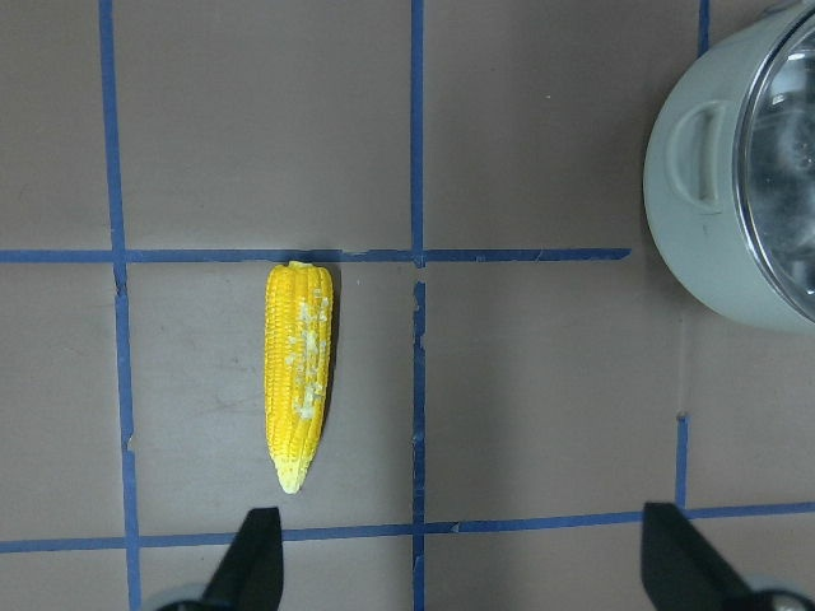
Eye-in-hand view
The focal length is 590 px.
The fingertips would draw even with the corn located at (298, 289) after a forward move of 29.1 centimetres.
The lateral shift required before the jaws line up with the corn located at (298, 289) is 9.8 centimetres to the left.
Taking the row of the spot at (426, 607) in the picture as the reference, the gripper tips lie above it.
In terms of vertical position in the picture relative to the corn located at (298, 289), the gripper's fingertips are further down.
